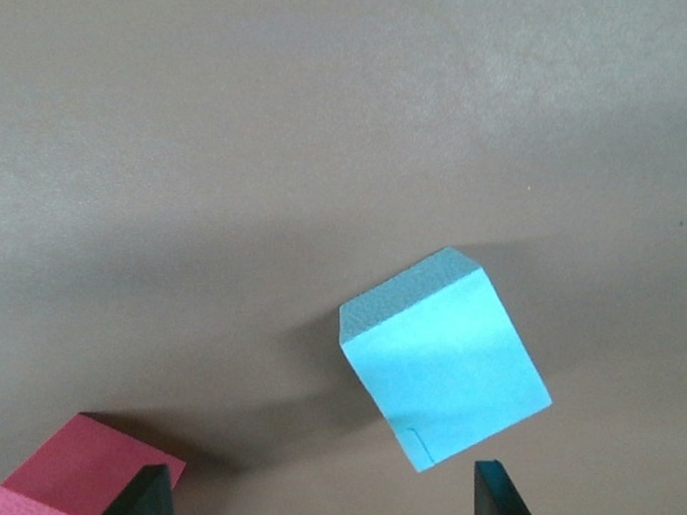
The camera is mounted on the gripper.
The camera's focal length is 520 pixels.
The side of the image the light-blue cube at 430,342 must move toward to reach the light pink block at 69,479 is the left.
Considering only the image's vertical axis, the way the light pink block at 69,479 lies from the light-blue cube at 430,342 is down.
